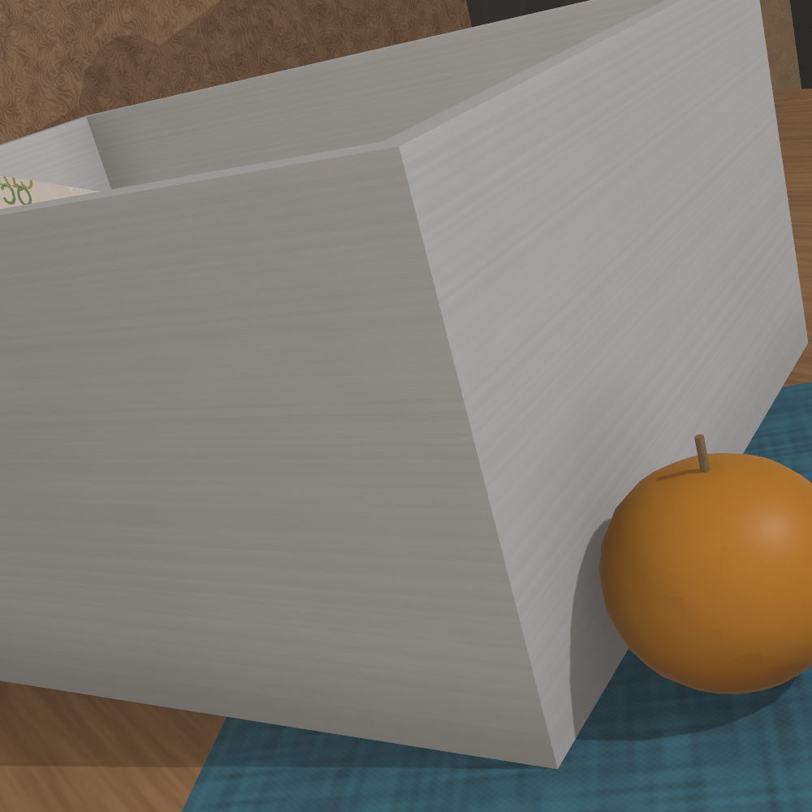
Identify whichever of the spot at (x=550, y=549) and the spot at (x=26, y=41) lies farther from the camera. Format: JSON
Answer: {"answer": "spot at (x=26, y=41)"}
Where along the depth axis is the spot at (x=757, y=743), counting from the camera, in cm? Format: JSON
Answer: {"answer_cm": 30.5}
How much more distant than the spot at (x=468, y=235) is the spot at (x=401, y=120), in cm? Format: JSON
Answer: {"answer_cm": 30.6}
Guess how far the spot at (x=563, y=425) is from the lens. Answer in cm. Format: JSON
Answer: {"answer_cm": 32.4}
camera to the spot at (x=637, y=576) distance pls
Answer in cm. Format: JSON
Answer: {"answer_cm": 30.8}
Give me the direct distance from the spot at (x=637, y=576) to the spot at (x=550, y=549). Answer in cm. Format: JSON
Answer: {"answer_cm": 2.4}
